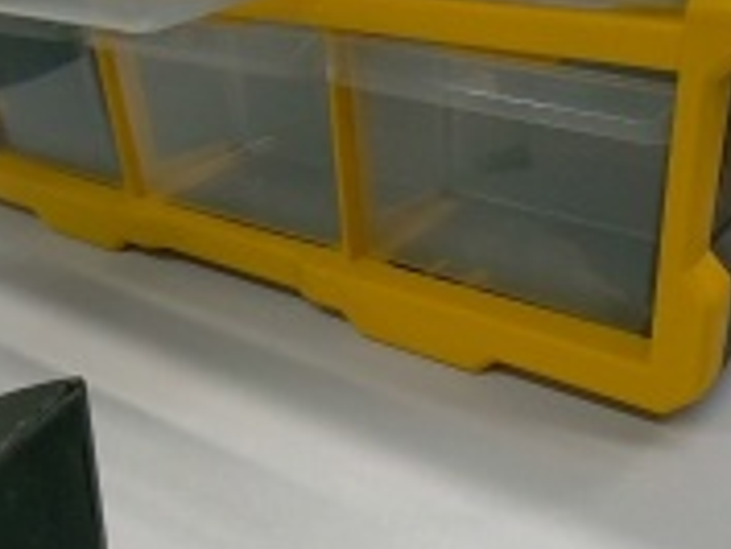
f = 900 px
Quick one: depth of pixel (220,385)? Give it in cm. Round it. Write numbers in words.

thirty-one centimetres

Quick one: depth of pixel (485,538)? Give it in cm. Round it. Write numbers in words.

twenty-three centimetres

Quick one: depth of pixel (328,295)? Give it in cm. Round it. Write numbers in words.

thirty-three centimetres

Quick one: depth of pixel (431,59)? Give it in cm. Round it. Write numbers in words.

twenty-seven centimetres

